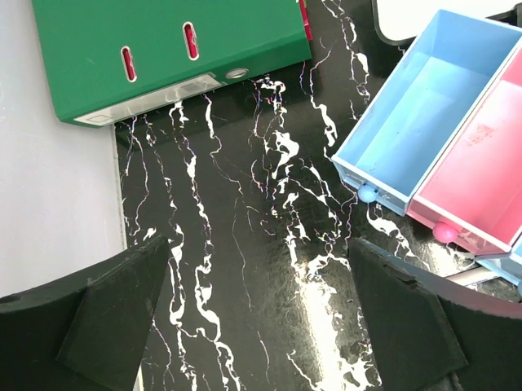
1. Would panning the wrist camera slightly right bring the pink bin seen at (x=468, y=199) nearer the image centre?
yes
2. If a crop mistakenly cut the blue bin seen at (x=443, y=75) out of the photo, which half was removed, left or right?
right
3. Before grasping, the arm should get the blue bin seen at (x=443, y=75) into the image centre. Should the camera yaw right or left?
right
